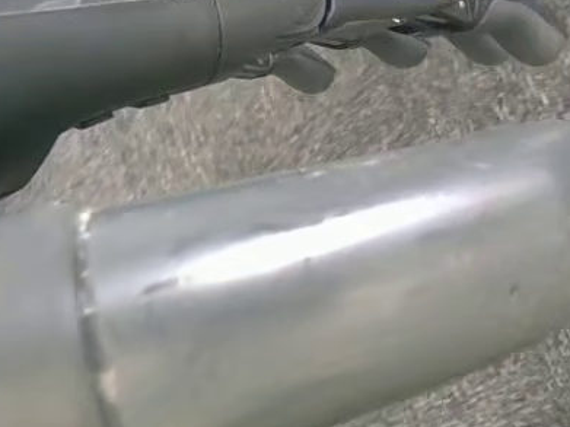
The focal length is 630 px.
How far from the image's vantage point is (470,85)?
0.462 m

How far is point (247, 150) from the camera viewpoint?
615mm

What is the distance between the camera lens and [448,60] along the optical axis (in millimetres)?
476

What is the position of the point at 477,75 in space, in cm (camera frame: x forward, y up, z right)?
(45.9, 10.6, 14.6)

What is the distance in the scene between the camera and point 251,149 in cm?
61.1

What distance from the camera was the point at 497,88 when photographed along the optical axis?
0.447m

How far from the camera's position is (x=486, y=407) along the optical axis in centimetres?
44.4

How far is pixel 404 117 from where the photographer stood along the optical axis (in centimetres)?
50.1

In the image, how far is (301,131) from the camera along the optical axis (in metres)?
0.572

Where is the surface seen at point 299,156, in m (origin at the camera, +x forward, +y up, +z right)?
(0.573, 0.051, 0.015)

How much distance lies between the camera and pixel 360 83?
1.743 feet
